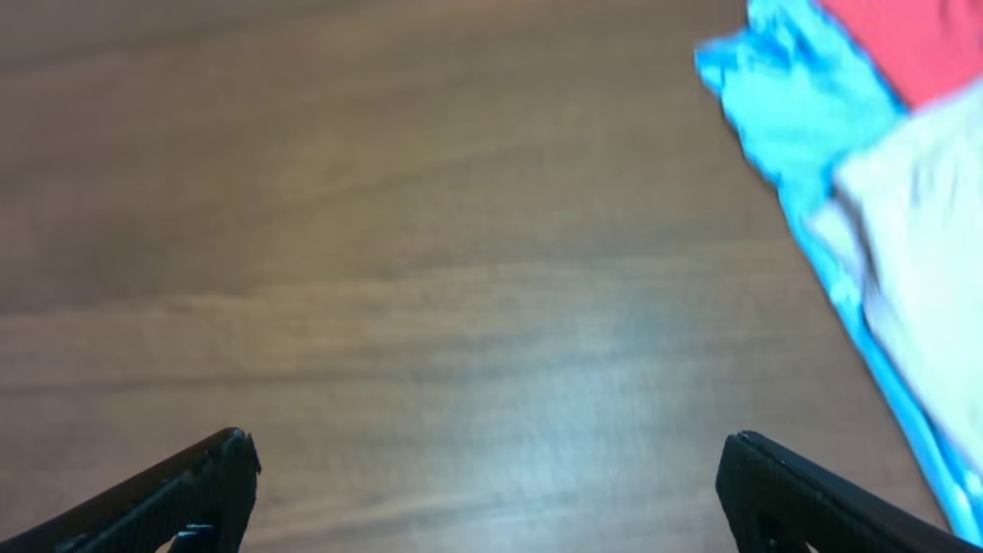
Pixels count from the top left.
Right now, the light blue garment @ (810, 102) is four hundred twenty-three millimetres from the gripper tips.
